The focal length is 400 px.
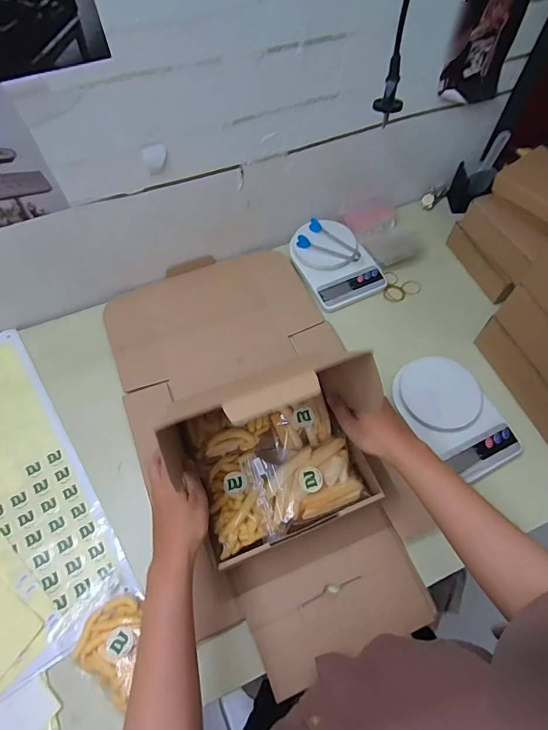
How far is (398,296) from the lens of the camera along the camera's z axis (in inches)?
27.94

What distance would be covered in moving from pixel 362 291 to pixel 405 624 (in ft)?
1.615

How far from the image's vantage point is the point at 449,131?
2.459ft

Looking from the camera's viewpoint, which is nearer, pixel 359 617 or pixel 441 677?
pixel 441 677

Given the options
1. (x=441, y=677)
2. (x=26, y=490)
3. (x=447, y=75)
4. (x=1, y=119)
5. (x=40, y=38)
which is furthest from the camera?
(x=447, y=75)

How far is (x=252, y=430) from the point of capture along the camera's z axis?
0.520 meters

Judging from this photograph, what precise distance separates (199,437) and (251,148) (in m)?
0.428

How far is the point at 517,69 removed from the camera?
2.196 feet

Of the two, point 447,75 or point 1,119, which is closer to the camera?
point 1,119

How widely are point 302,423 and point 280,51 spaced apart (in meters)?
0.469

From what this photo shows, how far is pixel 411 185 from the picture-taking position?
2.619ft

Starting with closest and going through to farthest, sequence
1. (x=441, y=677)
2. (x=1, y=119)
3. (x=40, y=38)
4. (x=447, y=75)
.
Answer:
1. (x=441, y=677)
2. (x=40, y=38)
3. (x=1, y=119)
4. (x=447, y=75)

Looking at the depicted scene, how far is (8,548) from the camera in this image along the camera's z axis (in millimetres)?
511

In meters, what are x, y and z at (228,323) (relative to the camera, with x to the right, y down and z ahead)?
(-0.078, -0.071, 0.688)

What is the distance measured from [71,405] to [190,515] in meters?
0.327

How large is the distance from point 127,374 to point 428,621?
52.3 centimetres

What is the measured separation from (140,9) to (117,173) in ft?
0.606

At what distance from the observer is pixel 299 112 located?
1.893 ft

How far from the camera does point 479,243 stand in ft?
2.263

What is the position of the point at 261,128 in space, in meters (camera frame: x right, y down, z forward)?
(-0.018, -0.340, 0.575)

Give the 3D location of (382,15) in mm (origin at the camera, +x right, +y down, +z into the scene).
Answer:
(139, -446, 511)

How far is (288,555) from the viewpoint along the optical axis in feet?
1.622

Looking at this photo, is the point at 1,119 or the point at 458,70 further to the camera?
the point at 458,70
